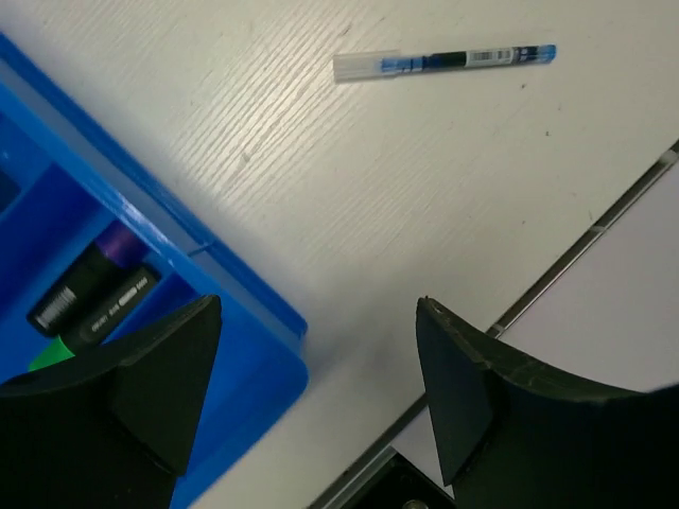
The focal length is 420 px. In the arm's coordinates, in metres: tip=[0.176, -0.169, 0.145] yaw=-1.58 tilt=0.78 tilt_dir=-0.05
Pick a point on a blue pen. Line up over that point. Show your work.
Blue pen: pixel (383, 64)
Going straight down, the gripper lands at: (317, 263)
Gap right in the image: about 0.042 m
Gap up in the image: about 0.126 m
Image right, in the arm's axes = (cos(yaw), sin(yaw)) = (cos(-1.58), sin(-1.58)) = (-0.009, -1.000)
Image up, in the arm's axes = (-sin(yaw), cos(yaw)) = (1.000, -0.009)
Move = gap right * image right + gap up * image up = 0.042 * (-0.009, -1.000) + 0.126 * (1.000, -0.009) = (0.126, -0.043) m
Goal = tip + move = (0.176, -0.169) + (0.126, -0.043) = (0.302, -0.212) m
Distance to move = sqrt(0.126^2 + (-0.043)^2) = 0.133 m
Already lined up (within 0.02 m)? 0.133 >= 0.02, so no
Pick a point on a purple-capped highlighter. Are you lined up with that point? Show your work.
Purple-capped highlighter: pixel (117, 251)
Going straight down, the gripper lands at: (317, 263)
Gap right in the image: about -0.126 m
Gap up in the image: about 0.010 m
Image right, in the arm's axes = (cos(yaw), sin(yaw)) = (cos(-1.58), sin(-1.58)) = (-0.009, -1.000)
Image up, in the arm's axes = (-sin(yaw), cos(yaw)) = (1.000, -0.009)
Move = gap right * image right + gap up * image up = -0.126 * (-0.009, -1.000) + 0.010 * (1.000, -0.009) = (0.011, 0.126) m
Goal = tip + move = (0.176, -0.169) + (0.011, 0.126) = (0.187, -0.043) m
Distance to move = sqrt(0.011^2 + 0.126^2) = 0.126 m
Lined up (within 0.02 m)? 0.126 >= 0.02, so no
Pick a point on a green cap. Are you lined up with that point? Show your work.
Green cap: pixel (55, 352)
Going straight down, the gripper lands at: (317, 263)
Gap right in the image: about -0.170 m
Gap up in the image: about -0.057 m
Image right, in the arm's axes = (cos(yaw), sin(yaw)) = (cos(-1.58), sin(-1.58)) = (-0.009, -1.000)
Image up, in the arm's axes = (-sin(yaw), cos(yaw)) = (1.000, -0.009)
Move = gap right * image right + gap up * image up = -0.170 * (-0.009, -1.000) + (-0.057) * (1.000, -0.009) = (-0.055, 0.171) m
Goal = tip + move = (0.176, -0.169) + (-0.055, 0.171) = (0.121, 0.002) m
Distance to move = sqrt((-0.055)^2 + 0.171^2) = 0.180 m
Lined up (within 0.02 m)? 0.180 >= 0.02, so no
